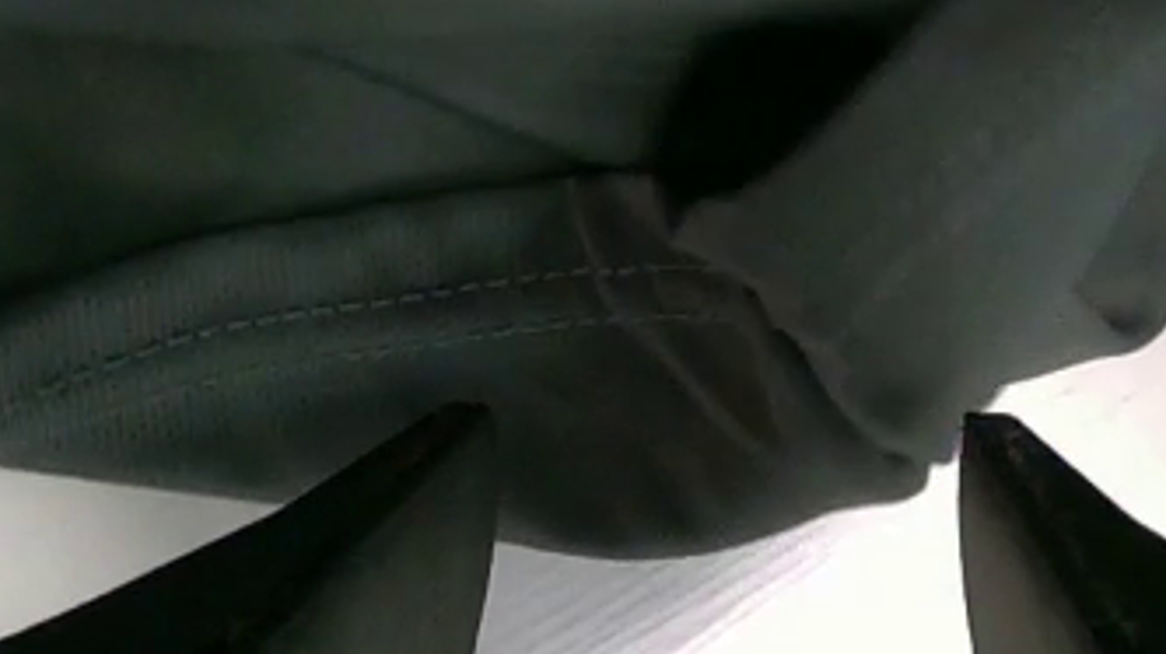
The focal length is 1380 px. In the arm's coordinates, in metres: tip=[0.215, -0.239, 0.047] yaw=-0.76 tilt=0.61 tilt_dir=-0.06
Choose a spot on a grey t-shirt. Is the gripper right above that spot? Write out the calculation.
Grey t-shirt: pixel (835, 274)
Where the gripper would land: (628, 328)
Gap right in the picture ≈ 0.015 m
Gap up in the picture ≈ 0.014 m
Picture right, in the arm's axes = (cos(yaw), sin(yaw)) = (cos(-0.76), sin(-0.76)) = (0.725, -0.689)
Picture up, in the arm's axes = (-sin(yaw), cos(yaw)) = (0.689, 0.725)
Move = gap right × picture right + gap up × picture up = 0.015 × (0.725, -0.689) + 0.014 × (0.689, 0.725) = (0.021, 0.000) m
New position = tip + move = (0.215, -0.239) + (0.021, 0.000) = (0.236, -0.239) m
Distance to move = √(0.021² + 0.000²) = 0.021 m
Lined up (within 0.02 m)? 0.021 ≥ 0.02, so no
